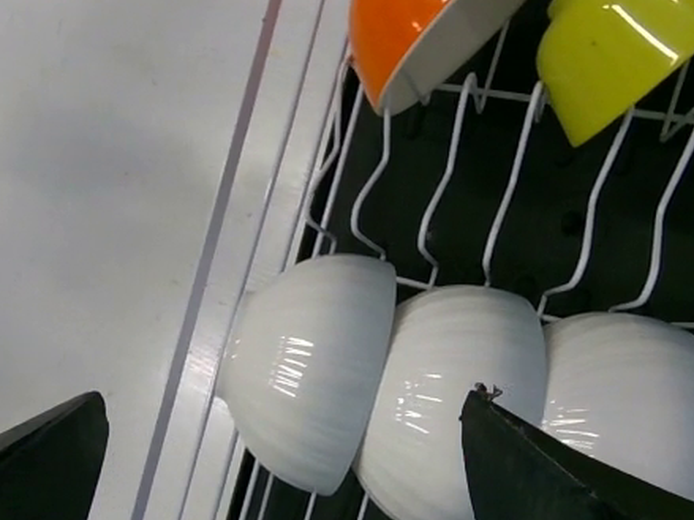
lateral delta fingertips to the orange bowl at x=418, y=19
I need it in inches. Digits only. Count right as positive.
1.9
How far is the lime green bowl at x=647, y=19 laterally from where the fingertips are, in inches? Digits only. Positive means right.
4.9
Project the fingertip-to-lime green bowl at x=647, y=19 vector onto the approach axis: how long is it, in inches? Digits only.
5.6
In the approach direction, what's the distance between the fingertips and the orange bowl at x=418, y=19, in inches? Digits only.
6.7
